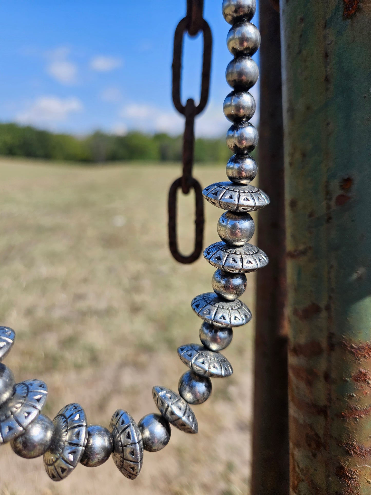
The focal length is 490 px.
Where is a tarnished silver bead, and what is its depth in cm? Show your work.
Location: (66, 442)
Opposite edges: (55, 481), (77, 404)
Size in pixels = sqrt((77 - 55)^2 + (481 - 404)^2) = 80 px
Actual size: about 1.7 cm
Distance from the camera = focal length * actual size / size in pixels = 490 * 1.7 / 80 = 10.4 cm
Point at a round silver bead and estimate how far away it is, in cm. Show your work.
Location: (34, 438)
Opposite edges: (19, 455), (51, 420)
Size in pixels = sqrt((51 - 19)^2 + (455 - 420)^2) = 47 px
Actual size: about 1.0 cm
Distance from the camera = focal length * actual size / size in pixels = 490 * 1.0 / 47 = 10.4 cm
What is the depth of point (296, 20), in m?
0.107
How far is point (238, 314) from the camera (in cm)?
11.9
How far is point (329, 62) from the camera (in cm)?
10.2
